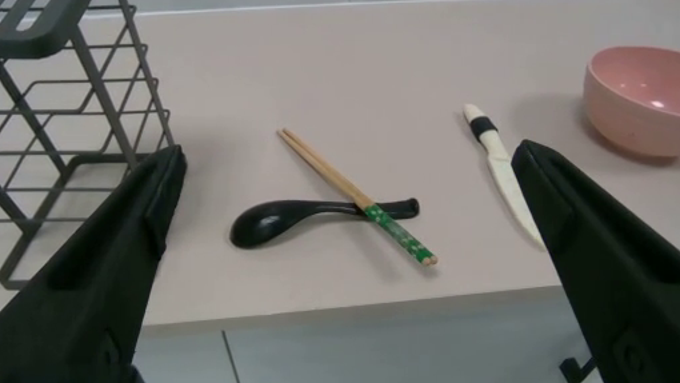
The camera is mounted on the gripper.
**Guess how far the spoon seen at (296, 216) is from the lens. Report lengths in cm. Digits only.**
36.1

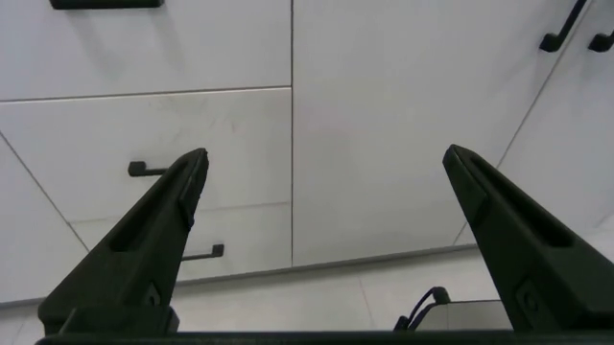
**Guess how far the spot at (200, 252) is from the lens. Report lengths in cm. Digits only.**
60.8

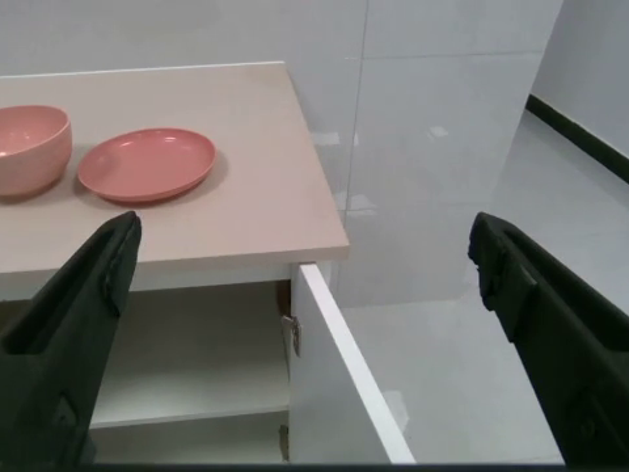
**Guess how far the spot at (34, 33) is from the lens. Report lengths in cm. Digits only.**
76.1

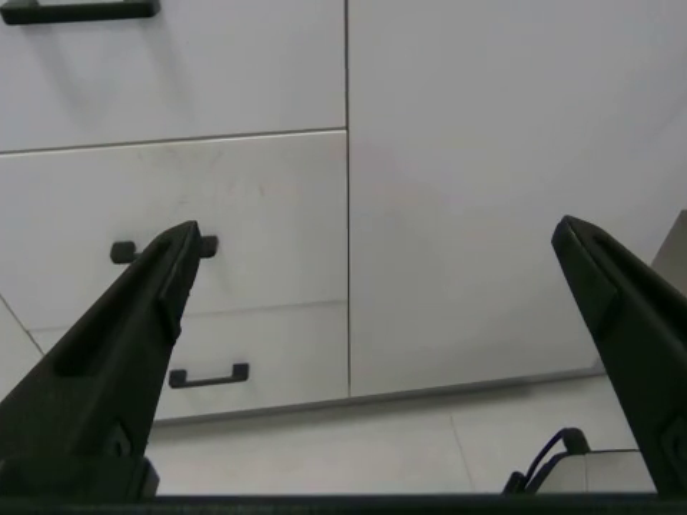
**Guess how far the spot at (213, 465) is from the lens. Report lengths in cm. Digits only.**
72.7

